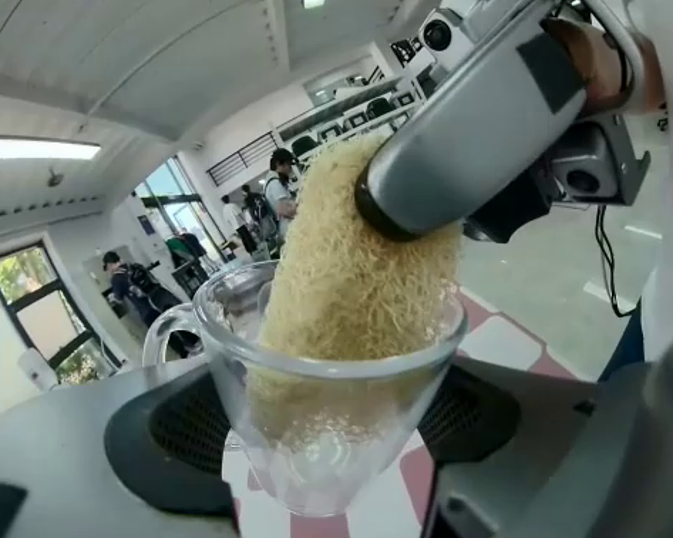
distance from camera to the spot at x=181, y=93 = 5.6 feet
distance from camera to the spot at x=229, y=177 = 22.7 feet
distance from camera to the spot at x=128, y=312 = 7.0 feet
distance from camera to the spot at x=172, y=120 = 6.8 feet
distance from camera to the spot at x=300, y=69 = 7.5 feet
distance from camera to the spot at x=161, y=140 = 6.7 feet
